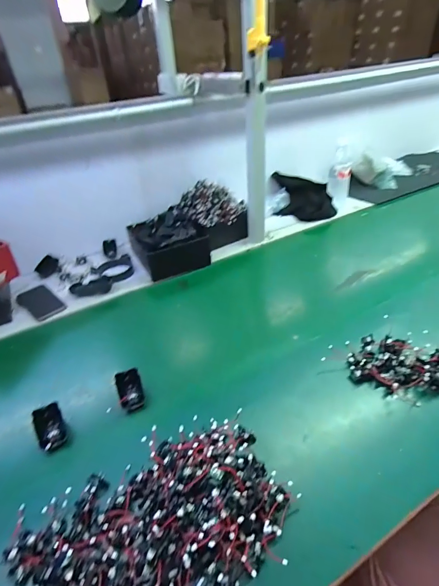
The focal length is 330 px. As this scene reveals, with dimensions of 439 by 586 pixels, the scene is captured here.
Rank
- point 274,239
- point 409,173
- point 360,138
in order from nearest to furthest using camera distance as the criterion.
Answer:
1. point 274,239
2. point 409,173
3. point 360,138

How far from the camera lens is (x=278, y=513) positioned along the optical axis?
43.1 centimetres

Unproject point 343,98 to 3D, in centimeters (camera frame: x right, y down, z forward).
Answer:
(57.0, -89.3, 152.3)

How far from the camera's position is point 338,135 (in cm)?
158.0

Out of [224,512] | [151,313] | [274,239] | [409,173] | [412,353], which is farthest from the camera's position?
[409,173]

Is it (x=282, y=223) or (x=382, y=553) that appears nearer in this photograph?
(x=382, y=553)

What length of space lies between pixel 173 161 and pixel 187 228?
42.3 cm

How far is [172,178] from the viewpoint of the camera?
4.050 feet

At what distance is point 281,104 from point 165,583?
1554mm

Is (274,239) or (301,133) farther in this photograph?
(301,133)

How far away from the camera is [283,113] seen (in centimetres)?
141.4

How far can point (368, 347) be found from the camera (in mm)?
630

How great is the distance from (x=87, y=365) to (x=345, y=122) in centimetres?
153.7

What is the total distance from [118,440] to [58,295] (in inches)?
16.13

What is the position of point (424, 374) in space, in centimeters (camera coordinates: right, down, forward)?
(34.1, 13.6, 55.2)

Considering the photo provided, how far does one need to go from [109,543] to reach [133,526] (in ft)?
0.119

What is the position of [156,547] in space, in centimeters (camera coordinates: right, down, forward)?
(-7.5, 30.3, 39.5)

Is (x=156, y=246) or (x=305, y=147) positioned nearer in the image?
(x=156, y=246)

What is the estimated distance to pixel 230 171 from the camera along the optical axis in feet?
4.138

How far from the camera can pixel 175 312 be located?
88.6 centimetres

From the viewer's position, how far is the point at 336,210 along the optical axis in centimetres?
115.2

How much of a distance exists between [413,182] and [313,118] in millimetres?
520

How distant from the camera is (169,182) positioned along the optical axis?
4.052 feet
